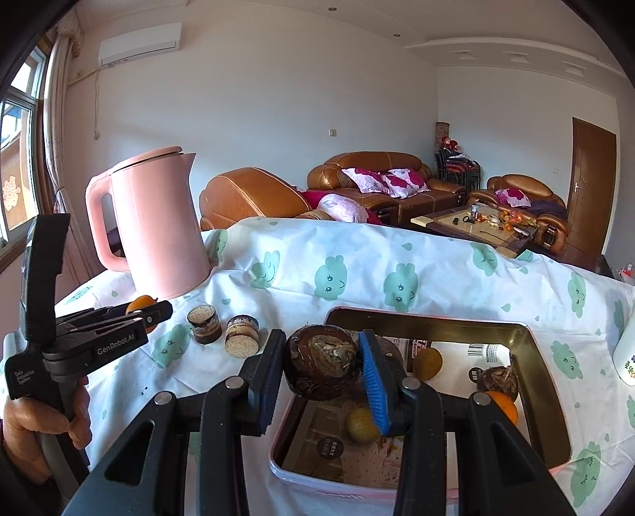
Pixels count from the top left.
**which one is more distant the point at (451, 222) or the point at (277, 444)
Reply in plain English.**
The point at (451, 222) is the more distant one.

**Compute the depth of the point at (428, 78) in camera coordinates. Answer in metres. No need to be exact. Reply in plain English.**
3.0m, roughly.

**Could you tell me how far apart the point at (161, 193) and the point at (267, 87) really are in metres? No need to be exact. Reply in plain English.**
Best guess: 2.5m.

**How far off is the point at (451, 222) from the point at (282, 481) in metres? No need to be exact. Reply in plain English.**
Close to 1.8m.

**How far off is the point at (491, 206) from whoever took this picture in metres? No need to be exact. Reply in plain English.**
Looks like 2.6m.

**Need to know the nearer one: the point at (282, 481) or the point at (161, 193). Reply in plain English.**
The point at (282, 481) is nearer.

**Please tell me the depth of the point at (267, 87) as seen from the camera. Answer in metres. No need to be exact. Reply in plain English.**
The camera is 1.9m from the point at (267, 87).

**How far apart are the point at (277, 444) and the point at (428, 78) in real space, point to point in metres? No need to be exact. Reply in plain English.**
Roughly 5.1m.

